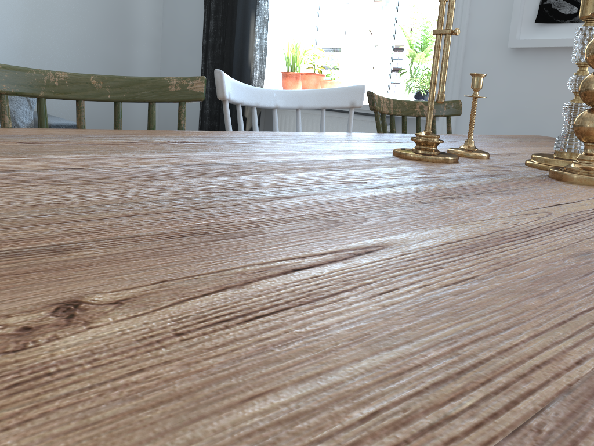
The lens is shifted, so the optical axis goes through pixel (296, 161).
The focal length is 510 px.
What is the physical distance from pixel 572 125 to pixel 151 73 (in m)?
4.42

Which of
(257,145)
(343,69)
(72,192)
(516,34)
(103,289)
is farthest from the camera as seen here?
(343,69)

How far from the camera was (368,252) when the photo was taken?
0.32 meters

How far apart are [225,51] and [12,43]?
1.77m

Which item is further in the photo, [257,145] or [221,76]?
[221,76]

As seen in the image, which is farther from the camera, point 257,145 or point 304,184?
point 257,145

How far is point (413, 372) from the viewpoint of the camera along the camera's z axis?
7.2 inches

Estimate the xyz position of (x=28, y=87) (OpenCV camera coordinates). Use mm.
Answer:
(-447, -123, 849)

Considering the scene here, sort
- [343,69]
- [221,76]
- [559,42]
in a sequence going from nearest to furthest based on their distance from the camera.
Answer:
[221,76]
[559,42]
[343,69]

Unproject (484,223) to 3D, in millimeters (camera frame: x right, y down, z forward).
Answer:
(159, 52, 433)

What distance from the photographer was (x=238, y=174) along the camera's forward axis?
578 mm

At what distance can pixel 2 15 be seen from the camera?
3.97 meters

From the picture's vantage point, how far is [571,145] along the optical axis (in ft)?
2.89

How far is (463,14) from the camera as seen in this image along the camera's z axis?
94.7 inches

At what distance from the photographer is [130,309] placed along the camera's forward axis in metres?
0.22

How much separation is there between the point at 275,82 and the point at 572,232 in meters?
3.51

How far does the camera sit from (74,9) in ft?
14.1

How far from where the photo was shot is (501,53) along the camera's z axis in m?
2.30

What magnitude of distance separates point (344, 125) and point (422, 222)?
268cm

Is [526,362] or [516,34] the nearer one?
[526,362]

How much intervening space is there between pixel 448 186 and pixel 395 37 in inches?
114

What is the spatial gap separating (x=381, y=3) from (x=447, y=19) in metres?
2.72

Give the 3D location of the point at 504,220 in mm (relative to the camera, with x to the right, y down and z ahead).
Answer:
(183, 51, 450)
